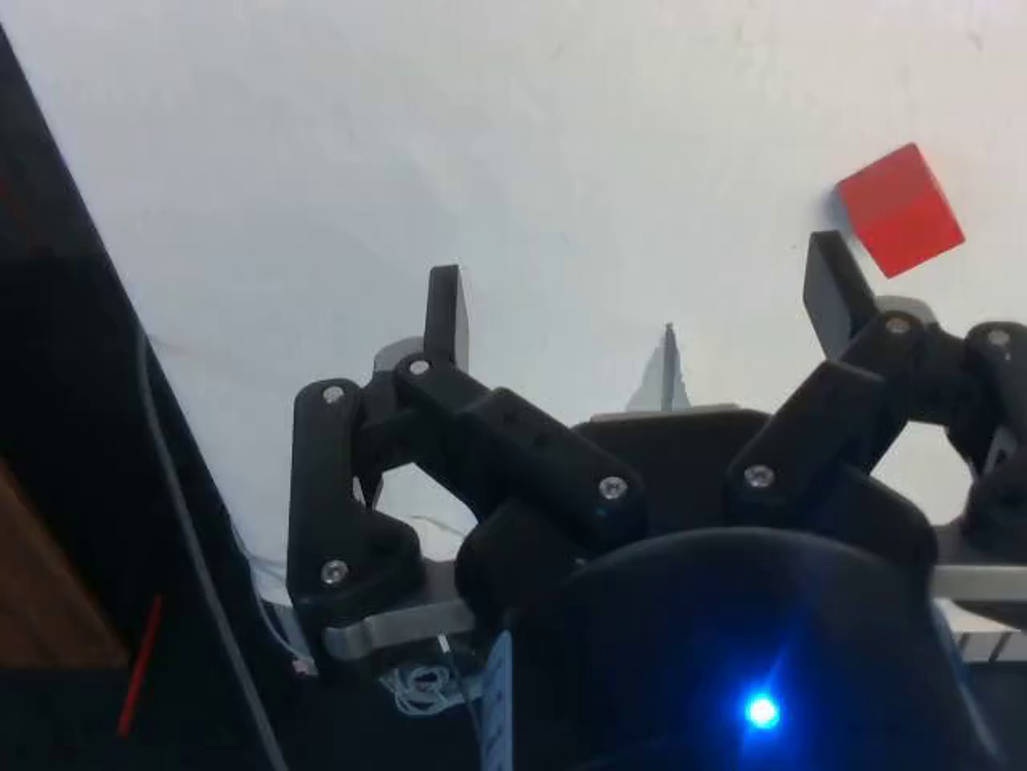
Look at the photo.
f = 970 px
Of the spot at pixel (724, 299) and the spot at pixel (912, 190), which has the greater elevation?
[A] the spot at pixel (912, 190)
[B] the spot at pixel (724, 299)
[A]
